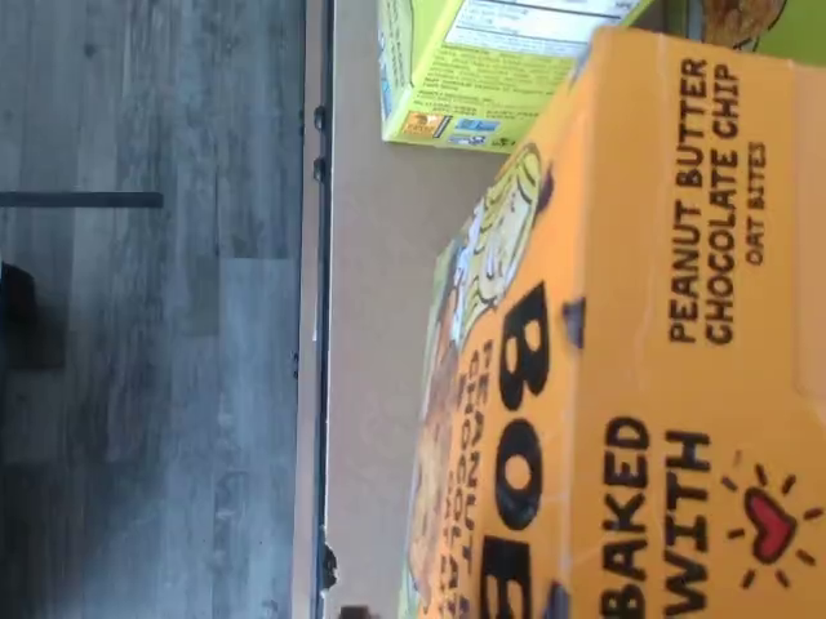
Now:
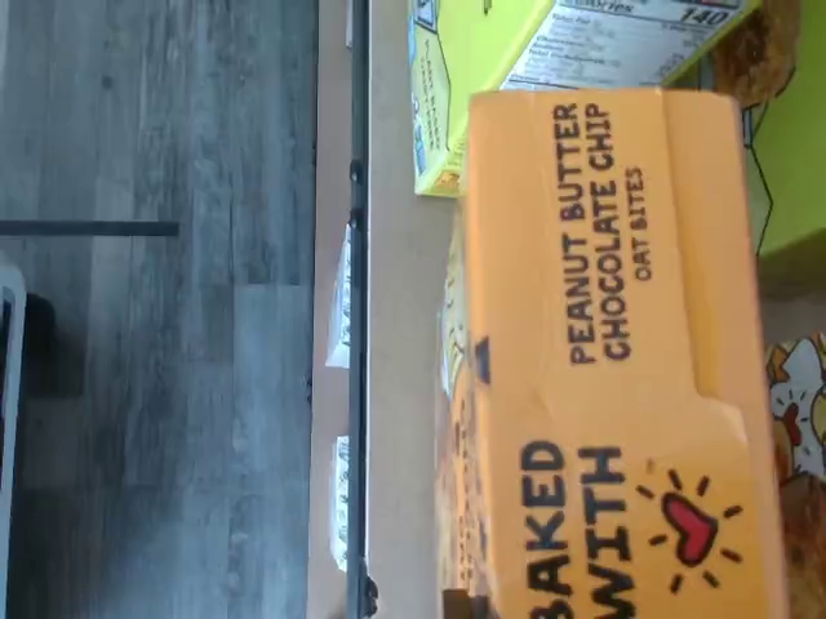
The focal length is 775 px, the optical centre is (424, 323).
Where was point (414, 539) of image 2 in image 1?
[377, 506]
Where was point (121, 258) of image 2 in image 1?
[104, 230]
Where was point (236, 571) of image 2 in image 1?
[222, 548]
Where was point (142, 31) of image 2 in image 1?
out of view
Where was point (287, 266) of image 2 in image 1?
[274, 239]
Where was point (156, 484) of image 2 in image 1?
[140, 459]
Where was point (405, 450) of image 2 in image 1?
[369, 412]
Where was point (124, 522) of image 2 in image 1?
[107, 498]
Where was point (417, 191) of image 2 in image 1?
[384, 137]
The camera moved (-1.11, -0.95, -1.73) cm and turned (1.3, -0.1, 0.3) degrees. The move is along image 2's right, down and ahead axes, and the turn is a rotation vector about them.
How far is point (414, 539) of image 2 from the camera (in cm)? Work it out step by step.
In image 1: (377, 506)
Lens distortion: small
With the camera's turn undone = (377, 506) rotated by (-1.3, 0.1, -0.3) degrees = (379, 525)
Shift in x = 379 − 414 = -35 px
Pixels from centre = 379 − 424 = -45 px
Depth = (focal length × move right − pixels from centre × move ahead) ÷ shift = (775 × (-1.11) − (-45) × (-1.73)) ÷ (-35) = (-860.25 − 77.85) ÷ (-35) = -938.1 ÷ (-35) = 26.8 cm
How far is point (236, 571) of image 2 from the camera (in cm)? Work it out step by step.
In image 1: (222, 548)
Lens distortion: small
With the camera's turn undone = (222, 548) rotated by (-1.3, 0.1, -0.3) degrees = (223, 568)
Shift in x = 223 − 236 = -13 px
Pixels from centre = 223 − 424 = -201 px
Depth = (focal length × move right − pixels from centre × move ahead) ÷ shift = (775 × (-1.11) − (-201) × (-1.73)) ÷ (-13) = (-860.25 − 347.73) ÷ (-13) = -1207.98 ÷ (-13) = 92.9 cm
